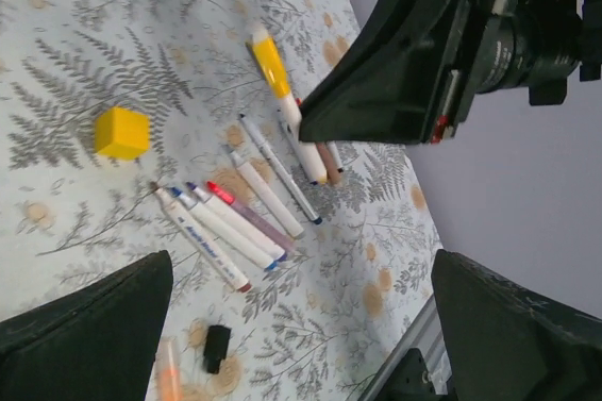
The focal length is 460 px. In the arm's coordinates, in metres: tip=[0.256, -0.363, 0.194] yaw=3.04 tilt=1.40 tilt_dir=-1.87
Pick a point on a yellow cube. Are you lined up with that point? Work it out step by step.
Yellow cube: pixel (120, 124)
Where the gripper would land if lowered straight down: (55, 325)
Offset right in the picture ≈ -0.001 m
Offset up in the picture ≈ 0.124 m
Picture right, in the arm's axes = (cos(yaw), sin(yaw)) = (cos(3.04), sin(3.04)) = (-0.995, 0.101)
Picture up, in the arm's axes = (-sin(yaw), cos(yaw)) = (-0.101, -0.995)
Move = offset right × picture right + offset up × picture up = -0.001 × (-0.995, 0.101) + 0.124 × (-0.101, -0.995) = (-0.012, -0.123) m
New position = tip + move = (0.256, -0.363) + (-0.012, -0.123) = (0.244, -0.486) m
Length of the move = √((-0.012)² + (-0.123)²) = 0.124 m
Lined up (within 0.02 m)? 0.124 ≥ 0.02, so no
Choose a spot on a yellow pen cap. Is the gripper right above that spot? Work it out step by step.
Yellow pen cap: pixel (265, 50)
Where the gripper would land if lowered straight down: (55, 325)
Offset right in the picture ≈ 0.014 m
Offset up in the picture ≈ 0.126 m
Picture right, in the arm's axes = (cos(yaw), sin(yaw)) = (cos(3.04), sin(3.04)) = (-0.995, 0.101)
Picture up, in the arm's axes = (-sin(yaw), cos(yaw)) = (-0.101, -0.995)
Move = offset right × picture right + offset up × picture up = 0.014 × (-0.995, 0.101) + 0.126 × (-0.101, -0.995) = (-0.027, -0.124) m
New position = tip + move = (0.256, -0.363) + (-0.027, -0.124) = (0.229, -0.487) m
Length of the move = √((-0.027)² + (-0.124)²) = 0.127 m
Lined up (within 0.02 m)? 0.127 ≥ 0.02, so no
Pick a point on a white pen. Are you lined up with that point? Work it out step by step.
White pen: pixel (249, 126)
Where the gripper would land if lowered straight down: (55, 325)
Offset right in the picture ≈ 0.124 m
Offset up in the picture ≈ 0.197 m
Picture right, in the arm's axes = (cos(yaw), sin(yaw)) = (cos(3.04), sin(3.04)) = (-0.995, 0.101)
Picture up, in the arm's axes = (-sin(yaw), cos(yaw)) = (-0.101, -0.995)
Move = offset right × picture right + offset up × picture up = 0.124 × (-0.995, 0.101) + 0.197 × (-0.101, -0.995) = (-0.143, -0.183) m
New position = tip + move = (0.256, -0.363) + (-0.143, -0.183) = (0.113, -0.546) m
Length of the move = √((-0.143)² + (-0.183)²) = 0.232 m
Lined up (within 0.02 m)? 0.232 ≥ 0.02, so no
